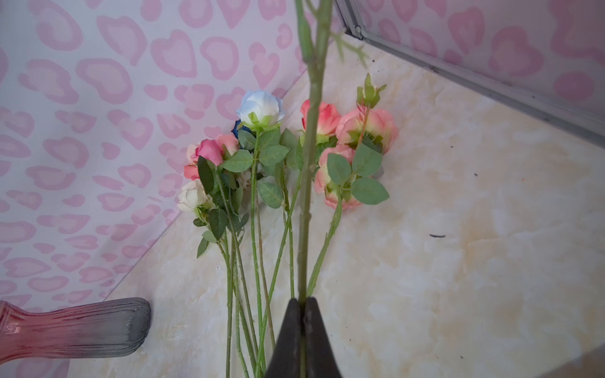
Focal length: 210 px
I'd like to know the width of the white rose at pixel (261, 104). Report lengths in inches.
Roughly 2.7 in.
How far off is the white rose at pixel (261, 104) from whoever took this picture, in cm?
Roughly 35.0 cm.
